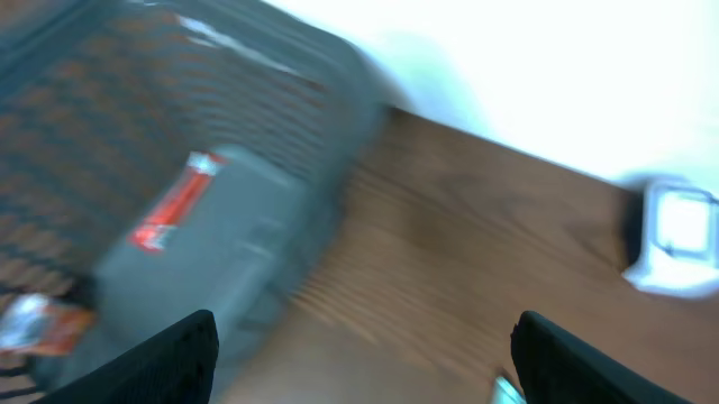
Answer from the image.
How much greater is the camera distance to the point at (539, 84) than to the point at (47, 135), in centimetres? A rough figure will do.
12 centimeters
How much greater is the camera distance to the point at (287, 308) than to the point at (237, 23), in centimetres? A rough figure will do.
16 centimeters
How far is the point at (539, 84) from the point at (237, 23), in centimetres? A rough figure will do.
36 centimeters
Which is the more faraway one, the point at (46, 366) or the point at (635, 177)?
the point at (635, 177)
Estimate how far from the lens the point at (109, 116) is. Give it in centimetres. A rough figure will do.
38 centimeters
